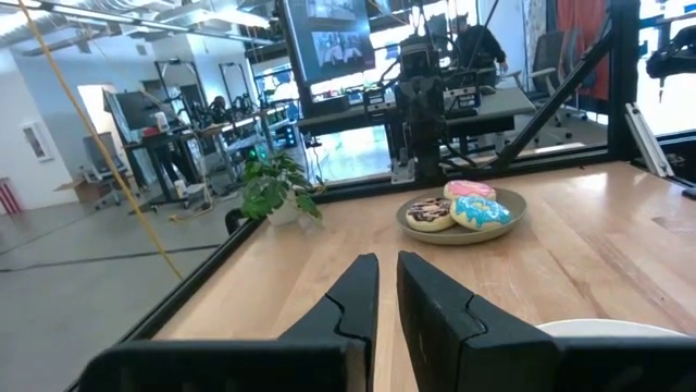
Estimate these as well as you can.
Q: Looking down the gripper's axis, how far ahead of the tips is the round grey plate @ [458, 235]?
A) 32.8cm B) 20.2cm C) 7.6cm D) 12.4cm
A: A) 32.8cm
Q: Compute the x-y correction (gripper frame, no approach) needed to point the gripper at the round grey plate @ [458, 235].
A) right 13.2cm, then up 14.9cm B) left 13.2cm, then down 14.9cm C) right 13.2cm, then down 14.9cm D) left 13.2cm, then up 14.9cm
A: C) right 13.2cm, then down 14.9cm
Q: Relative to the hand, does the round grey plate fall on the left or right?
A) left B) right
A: B) right
